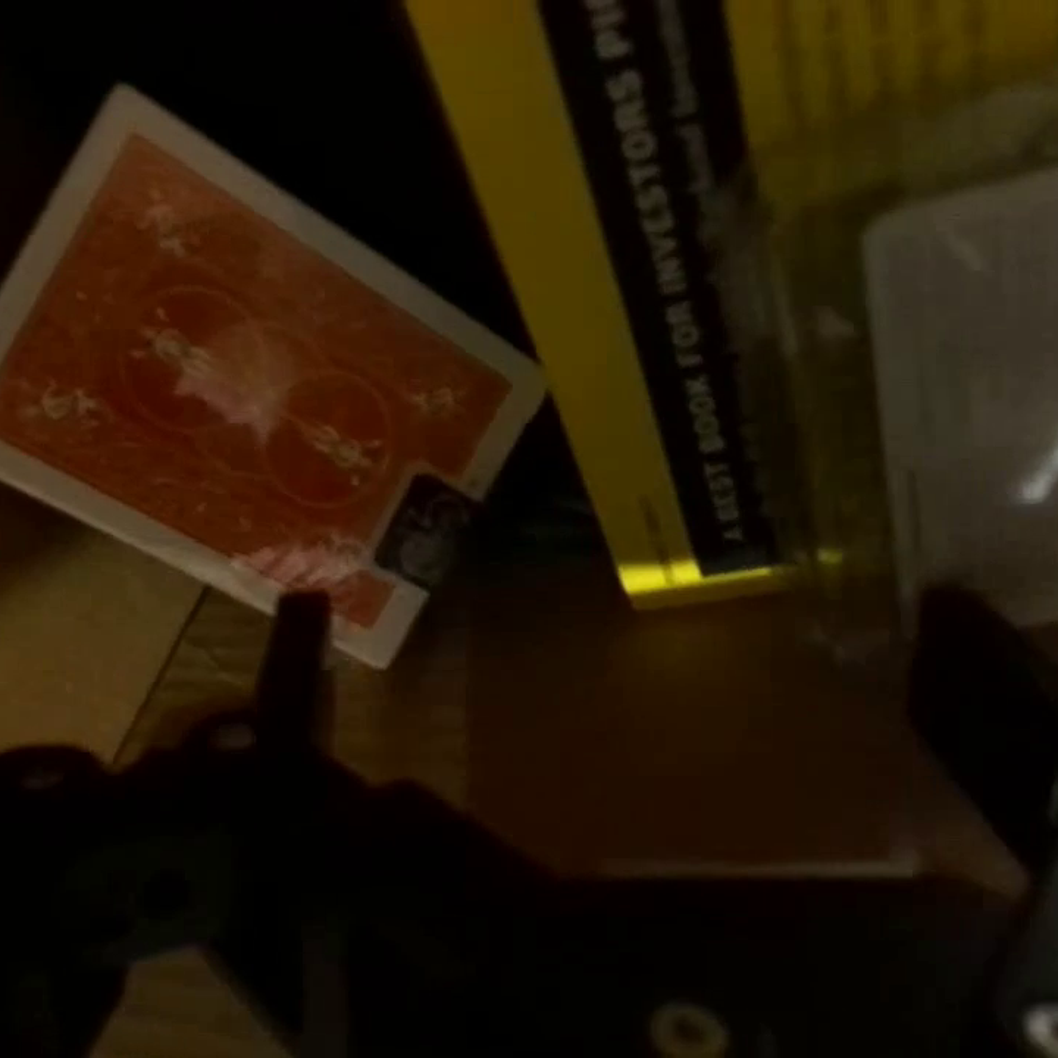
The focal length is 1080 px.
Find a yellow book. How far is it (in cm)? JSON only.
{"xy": [609, 369], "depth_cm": 15.3}
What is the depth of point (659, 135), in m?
0.128
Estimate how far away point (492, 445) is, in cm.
19.7
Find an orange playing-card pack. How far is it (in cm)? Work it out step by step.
Location: (228, 369)
Edges: (151, 554), (336, 228)
Span in the image = √((336 − 151)² + (554 − 228)²) = 375 px
Real span ≈ 6.5 cm
Distance = focal length × real span / span in the image = 1080 × 6.5 / 375 = 18.7 cm
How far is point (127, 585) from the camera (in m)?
0.232
